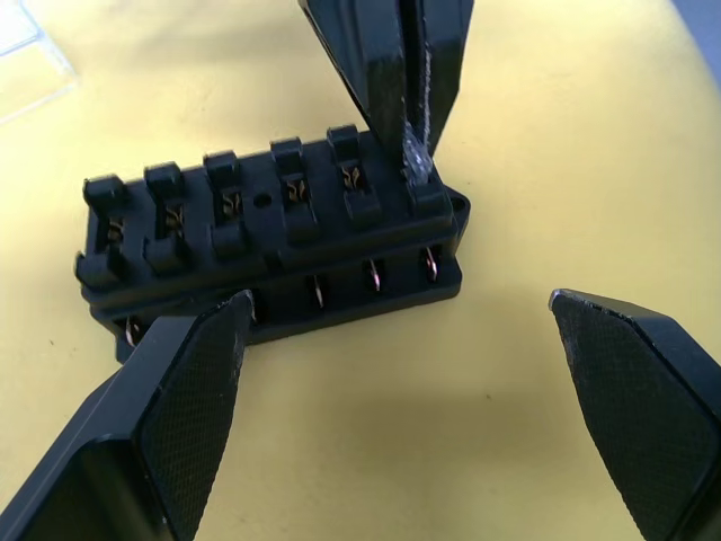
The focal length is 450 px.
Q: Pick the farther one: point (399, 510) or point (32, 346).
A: Point (32, 346)
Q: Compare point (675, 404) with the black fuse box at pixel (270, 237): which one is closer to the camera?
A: Point (675, 404)
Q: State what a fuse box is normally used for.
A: It holds fuses that protect electrical circuits from too much current.
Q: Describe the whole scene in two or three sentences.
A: A black plastic block with a row of slots and metal contacts rests on a yellowish surface. Dark gripper fingers reach in from the lower left and lower right, and another dark tool comes down from the top onto the block's right end. Part of a clear, pale-edged object shows at the upper left.
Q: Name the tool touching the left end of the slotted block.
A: The dark tool is at its right end.
